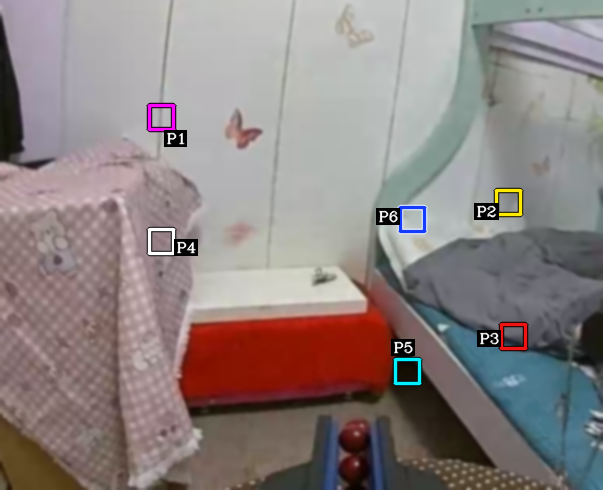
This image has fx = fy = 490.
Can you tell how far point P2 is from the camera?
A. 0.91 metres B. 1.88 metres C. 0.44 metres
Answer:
B. 1.88 metres
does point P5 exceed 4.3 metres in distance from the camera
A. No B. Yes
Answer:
A. No
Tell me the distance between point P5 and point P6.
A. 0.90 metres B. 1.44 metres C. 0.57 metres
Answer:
C. 0.57 metres
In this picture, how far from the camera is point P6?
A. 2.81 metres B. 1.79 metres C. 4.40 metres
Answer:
B. 1.79 metres
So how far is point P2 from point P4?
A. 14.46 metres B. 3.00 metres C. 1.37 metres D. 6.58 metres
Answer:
C. 1.37 metres
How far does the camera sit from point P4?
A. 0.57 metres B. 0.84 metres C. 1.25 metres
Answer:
C. 1.25 metres
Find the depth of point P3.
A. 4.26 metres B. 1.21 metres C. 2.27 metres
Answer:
B. 1.21 metres
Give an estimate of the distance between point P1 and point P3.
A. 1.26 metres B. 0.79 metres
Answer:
A. 1.26 metres
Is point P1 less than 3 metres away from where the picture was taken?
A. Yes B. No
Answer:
A. Yes
